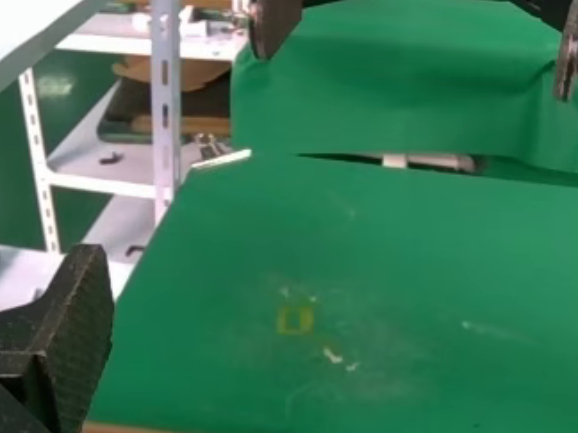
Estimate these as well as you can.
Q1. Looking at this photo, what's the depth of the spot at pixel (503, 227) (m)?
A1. approx. 0.826 m

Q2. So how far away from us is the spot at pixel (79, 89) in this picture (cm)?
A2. approx. 297.0 cm

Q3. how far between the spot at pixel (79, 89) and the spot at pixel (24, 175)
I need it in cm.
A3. approx. 60.2 cm

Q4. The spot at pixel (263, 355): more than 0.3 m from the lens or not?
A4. yes

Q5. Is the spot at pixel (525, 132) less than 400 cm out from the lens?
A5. yes

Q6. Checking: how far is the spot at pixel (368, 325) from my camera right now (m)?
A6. approx. 0.688 m

